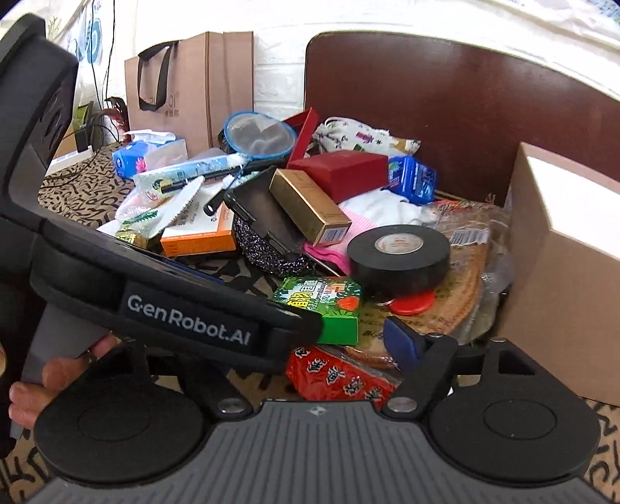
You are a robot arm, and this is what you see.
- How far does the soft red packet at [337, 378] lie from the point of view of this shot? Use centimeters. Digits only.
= 15.5
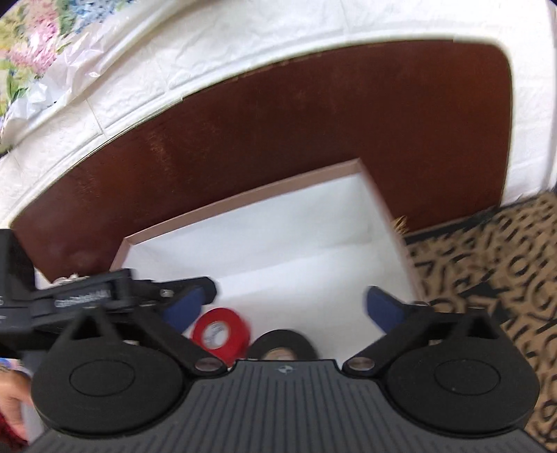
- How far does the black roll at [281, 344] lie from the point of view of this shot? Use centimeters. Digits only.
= 23.2
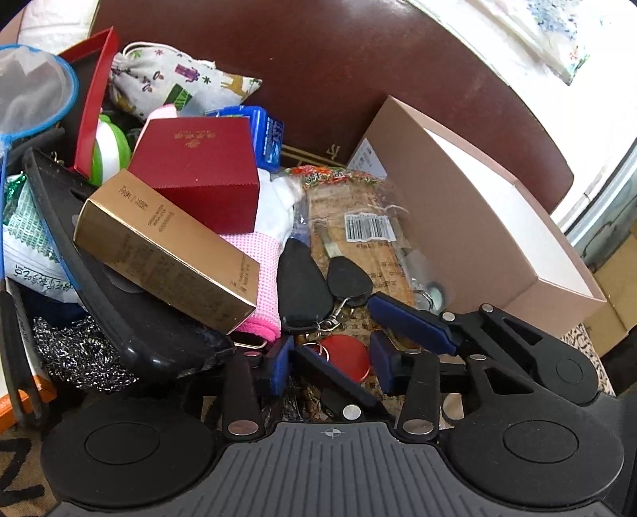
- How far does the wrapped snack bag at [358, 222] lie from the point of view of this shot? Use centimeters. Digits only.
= 21.3
